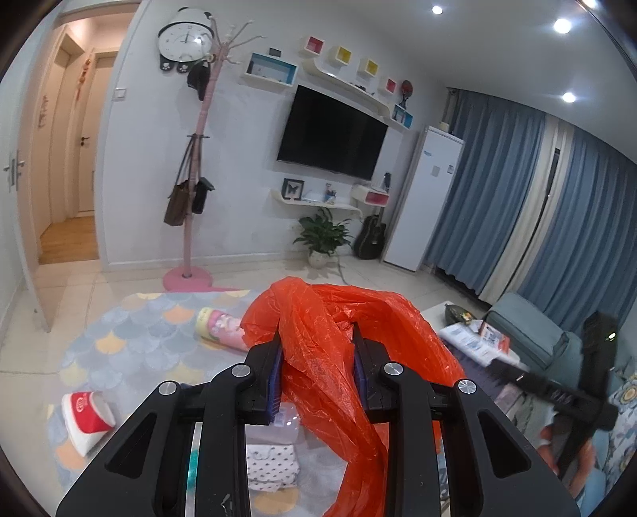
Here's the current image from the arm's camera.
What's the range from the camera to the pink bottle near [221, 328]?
0.35 m
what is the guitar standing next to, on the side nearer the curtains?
a tall white cabinet
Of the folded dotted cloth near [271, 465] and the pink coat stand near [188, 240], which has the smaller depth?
The folded dotted cloth
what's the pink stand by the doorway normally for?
It's for hanging coats, bags and hats.
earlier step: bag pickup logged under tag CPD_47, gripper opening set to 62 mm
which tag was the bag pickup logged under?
The bag pickup was logged under tag CPD_47.
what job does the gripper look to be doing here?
It seems to be handling a red plastic bag, probably to tidy up the items on the floor mat.
